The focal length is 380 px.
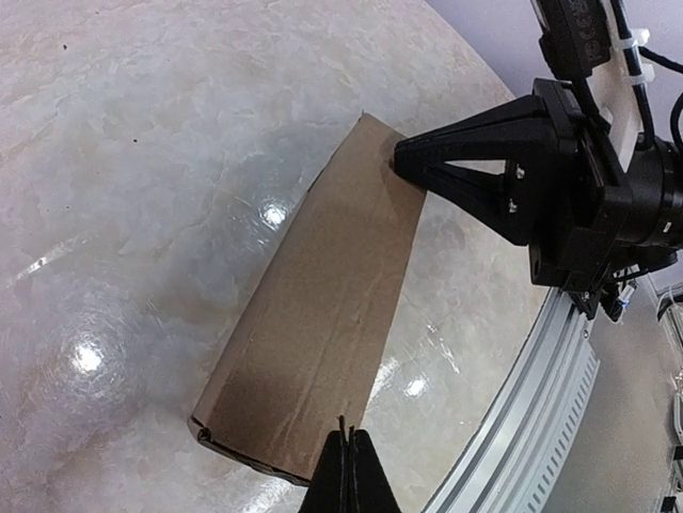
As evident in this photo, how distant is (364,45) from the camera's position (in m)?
0.382

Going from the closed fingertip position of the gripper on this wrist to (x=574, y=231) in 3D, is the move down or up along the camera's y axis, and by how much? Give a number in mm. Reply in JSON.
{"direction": "up", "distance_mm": 61}

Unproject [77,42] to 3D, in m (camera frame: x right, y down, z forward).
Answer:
(-0.223, -0.181, 0.225)

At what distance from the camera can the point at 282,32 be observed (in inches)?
12.99

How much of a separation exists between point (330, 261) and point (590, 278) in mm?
118

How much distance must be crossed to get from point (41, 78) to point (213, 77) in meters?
0.147

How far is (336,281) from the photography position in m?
0.154

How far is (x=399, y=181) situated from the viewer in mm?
189

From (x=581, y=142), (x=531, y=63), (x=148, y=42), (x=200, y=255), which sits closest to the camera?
(x=581, y=142)

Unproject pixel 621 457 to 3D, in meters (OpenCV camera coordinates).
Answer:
(0.372, 0.267, 0.355)

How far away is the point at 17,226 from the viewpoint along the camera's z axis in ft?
0.561

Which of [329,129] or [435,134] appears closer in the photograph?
[435,134]

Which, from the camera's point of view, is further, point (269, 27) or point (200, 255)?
point (269, 27)

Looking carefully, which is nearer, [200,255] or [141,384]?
[141,384]

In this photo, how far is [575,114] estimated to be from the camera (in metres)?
0.143

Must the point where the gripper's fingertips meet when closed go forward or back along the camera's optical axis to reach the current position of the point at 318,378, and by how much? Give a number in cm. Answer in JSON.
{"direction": "forward", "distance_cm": 4.1}

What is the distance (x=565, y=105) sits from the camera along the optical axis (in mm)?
148

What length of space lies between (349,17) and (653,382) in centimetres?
72.1

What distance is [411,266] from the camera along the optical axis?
0.968ft

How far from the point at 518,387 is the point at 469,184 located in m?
0.218

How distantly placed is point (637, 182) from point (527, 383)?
23.5cm

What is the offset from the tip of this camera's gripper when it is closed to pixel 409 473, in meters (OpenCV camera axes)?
(0.045, 0.100, 0.137)

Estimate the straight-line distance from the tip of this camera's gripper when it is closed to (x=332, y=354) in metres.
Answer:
0.050

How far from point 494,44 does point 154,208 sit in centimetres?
59.0

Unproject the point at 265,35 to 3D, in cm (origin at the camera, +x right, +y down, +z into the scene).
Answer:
(-7.5, -21.5, 31.8)

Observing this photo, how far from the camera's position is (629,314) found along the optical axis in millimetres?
467

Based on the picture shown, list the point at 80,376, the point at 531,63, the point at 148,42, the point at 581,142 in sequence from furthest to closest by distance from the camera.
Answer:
the point at 531,63, the point at 148,42, the point at 80,376, the point at 581,142
